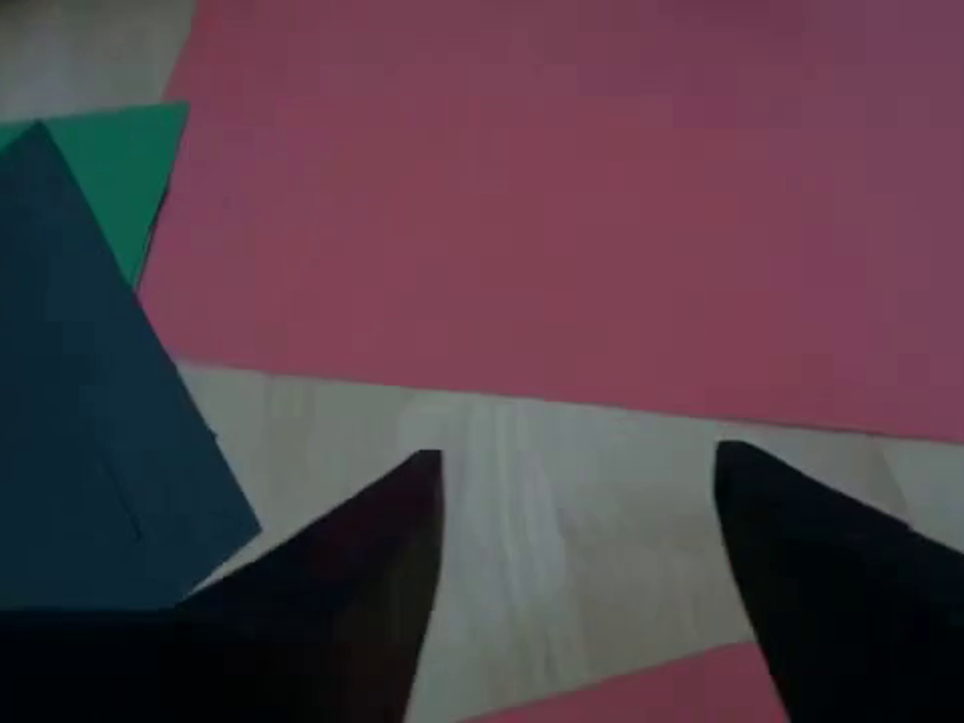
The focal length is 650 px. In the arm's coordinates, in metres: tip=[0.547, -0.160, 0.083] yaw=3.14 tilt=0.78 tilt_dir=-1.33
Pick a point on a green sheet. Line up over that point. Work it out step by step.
Green sheet: at (117, 143)
Where the gripper would land: (615, 537)
Gap right in the picture ≈ -0.201 m
Gap up in the picture ≈ 0.170 m
Picture right, in the arm's axes = (cos(yaw), sin(yaw)) = (cos(3.14), sin(3.14)) = (-1.000, 0.002)
Picture up, in the arm's axes = (-sin(yaw), cos(yaw)) = (-0.002, -1.000)
Move = gap right × picture right + gap up × picture up = -0.201 × (-1.000, 0.002) + 0.170 × (-0.002, -1.000) = (0.201, -0.170) m
Target = tip + move = (0.547, -0.160) + (0.201, -0.170) = (0.748, -0.330) m
Distance to move = √(0.201² + (-0.170)²) = 0.263 m
Lined up already (within 0.02 m)? 0.263 ≥ 0.02, so no
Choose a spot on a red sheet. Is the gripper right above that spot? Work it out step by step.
Red sheet: at (603, 201)
Where the gripper would land: (615, 537)
Gap right in the picture ≈ 0.003 m
Gap up in the picture ≈ 0.104 m
Picture right, in the arm's axes = (cos(yaw), sin(yaw)) = (cos(3.14), sin(3.14)) = (-1.000, 0.002)
Picture up, in the arm's axes = (-sin(yaw), cos(yaw)) = (-0.002, -1.000)
Move = gap right × picture right + gap up × picture up = 0.003 × (-1.000, 0.002) + 0.104 × (-0.002, -1.000) = (-0.003, -0.104) m
Target = tip + move = (0.547, -0.160) + (-0.003, -0.104) = (0.544, -0.264) m
Distance to move = √((-0.003)² + (-0.104)²) = 0.104 m
Lined up (within 0.02 m)? 0.104 ≥ 0.02, so no
